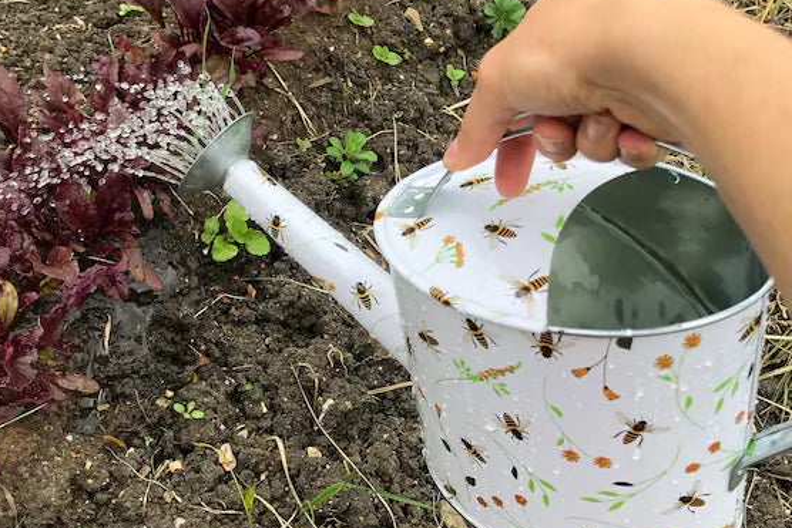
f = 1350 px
What is the distance between the camera and the watering can rim? Roughly is fine.
566 millimeters.
In terms of depth, which comes first from the camera: the watering can spout or the surface at column 603, row 56?
The surface at column 603, row 56.
What's the range from the camera to the white watering can at column 554, row 345? Roughly is fine.
569 millimeters.
Between the green sprout at column 232, row 234 and the surface at column 640, row 268, which is nearer the lens?
The surface at column 640, row 268.
Which object, the surface at column 342, row 282 or the surface at column 653, row 416, has more distance to the camera?
The surface at column 342, row 282.
